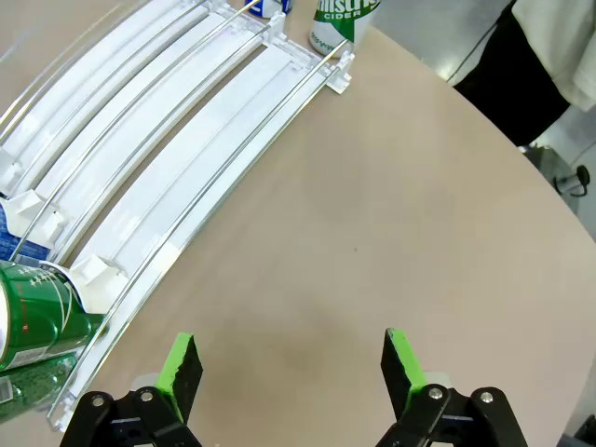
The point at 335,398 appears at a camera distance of two hundred forty-three millimetres.
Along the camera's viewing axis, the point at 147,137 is two hundred forty-eight millimetres out.
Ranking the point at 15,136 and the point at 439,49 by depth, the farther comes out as the point at 439,49.
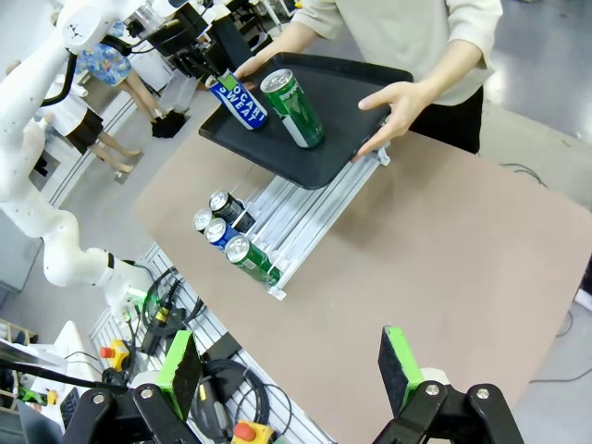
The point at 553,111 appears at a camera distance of one thousand four hundred fifty-six millimetres.
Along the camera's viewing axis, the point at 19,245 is three thousand four hundred eleven millimetres out.
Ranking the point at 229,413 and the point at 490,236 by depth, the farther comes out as the point at 229,413.
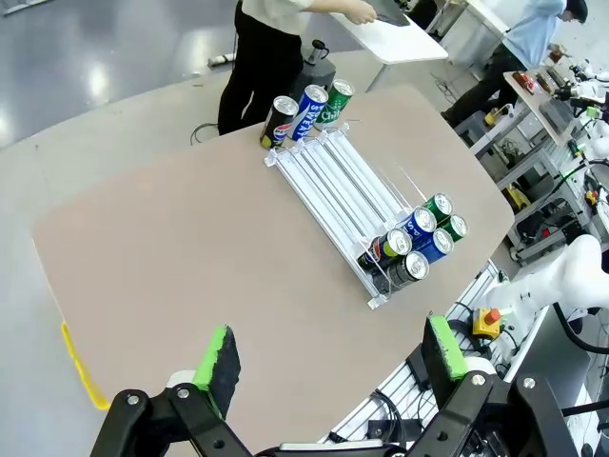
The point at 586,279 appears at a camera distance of six hundred forty-eight millimetres.
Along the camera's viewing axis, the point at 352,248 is six hundred ninety-three millimetres out.
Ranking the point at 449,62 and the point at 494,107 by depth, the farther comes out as the point at 449,62.
